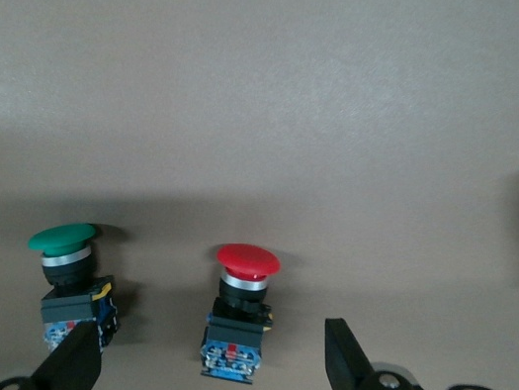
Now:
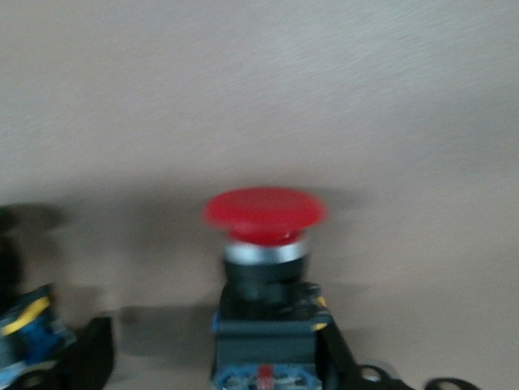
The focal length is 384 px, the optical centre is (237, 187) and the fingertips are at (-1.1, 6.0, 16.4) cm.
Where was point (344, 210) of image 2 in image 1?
[293, 267]
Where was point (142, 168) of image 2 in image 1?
[183, 219]
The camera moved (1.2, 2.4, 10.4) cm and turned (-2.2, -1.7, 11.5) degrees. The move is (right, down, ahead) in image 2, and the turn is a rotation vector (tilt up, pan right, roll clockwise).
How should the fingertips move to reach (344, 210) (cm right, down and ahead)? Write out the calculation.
In image 1: (293, 267)
Lens distortion: small
Corrected for the turn = (293, 267) rotated by (2.2, 1.7, -11.5) degrees = (318, 238)
Shift in y = 238 − 210 = 28 px
Pixels from centre = 238 − 187 = 51 px
Depth = (focal length × move down − pixels from centre × move ahead) / shift = (384 × 2.4 − 51 × 10.4) / 28 = (921.6 − 530.4) / 28 = 391.2 / 28 = 14.0 cm
Right of the camera = (x − centre x) × depth / focal length = (344 − 237) × 14.0 / 384 = 3.9 cm
Down from the camera = (y − centre y) × depth / focal length = (210 − 187) × 14.0 / 384 = 0.8 cm
Offset = (right, down, depth) − fingertips = (3.9, 0.8, 14.0) − (-1.1, 6.0, 16.4) = (5.0, -5.2, -2.4) cm
Would the fingertips close on that exact spot? no
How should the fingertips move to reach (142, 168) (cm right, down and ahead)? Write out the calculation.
In image 1: (183, 219)
Lens distortion: small
Corrected for the turn = (183, 219) rotated by (2.2, 1.7, -11.5) degrees = (201, 213)
Shift in x = 201 − 142 = 59 px
Pixels from centre = 201 − 237 = -36 px
Depth = (focal length × move right − pixels from centre × move ahead) / shift = (384 × 1.2 − (-36) × 10.4) / 59 = (460.8 − (-374.4)) / 59 = 835.2 / 59 = 14.2 cm
Right of the camera = (x − centre x) × depth / focal length = (142 − 237) × 14.2 / 384 = -3.5 cm
Down from the camera = (y − centre y) × depth / focal length = (168 − 187) × 14.2 / 384 = -0.7 cm
Offset = (right, down, depth) − fingertips = (-3.5, -0.7, 14.2) − (-1.1, 6.0, 16.4) = (-2.4, -6.7, -2.2) cm
Would the fingertips close on that exact spot? no
